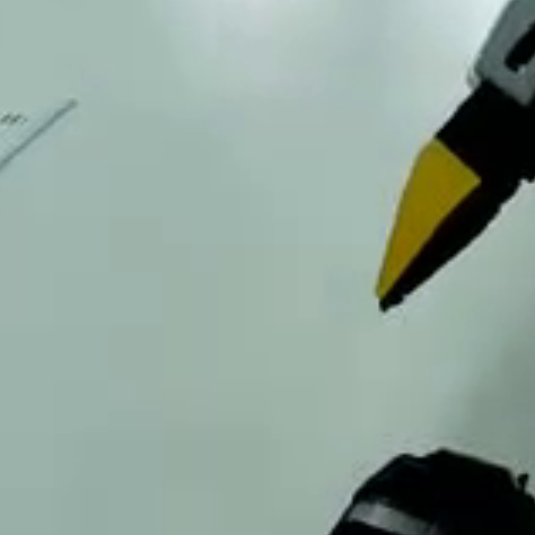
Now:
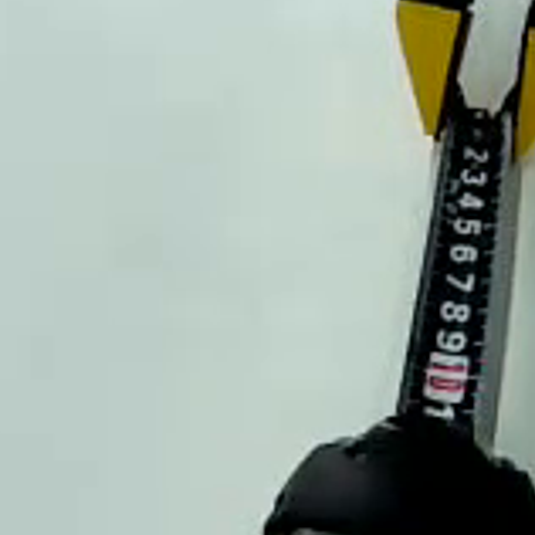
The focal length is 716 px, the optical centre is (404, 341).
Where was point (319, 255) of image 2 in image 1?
[400, 358]
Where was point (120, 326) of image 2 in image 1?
[233, 385]
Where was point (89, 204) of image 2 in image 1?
[218, 289]
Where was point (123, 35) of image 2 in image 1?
[258, 158]
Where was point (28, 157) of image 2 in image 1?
[169, 241]
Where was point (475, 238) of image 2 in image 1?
moved
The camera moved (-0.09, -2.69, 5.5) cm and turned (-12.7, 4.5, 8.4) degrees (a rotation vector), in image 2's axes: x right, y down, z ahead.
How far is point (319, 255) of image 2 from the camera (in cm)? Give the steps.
Match in image 1: (400, 358)
Lens distortion: small
Without the rotation = (400, 358) rotated by (12.7, -4.5, -8.4) degrees = (334, 202)
Shift in y = 202 − 255 = -53 px
Pixels from centre = 202 − 341 = -139 px
Depth = (focal length × move down − pixels from centre × move ahead) / shift = (716 × (-2.69) − (-139) × 5.5) / (-53) = (-1926.04 − (-764.5)) / (-53) = -1161.54 / (-53) = 21.9 cm
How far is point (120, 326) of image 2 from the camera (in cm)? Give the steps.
Match in image 1: (233, 385)
Lens distortion: too large to triangulate
Depth by eye ≈ 20.9 cm
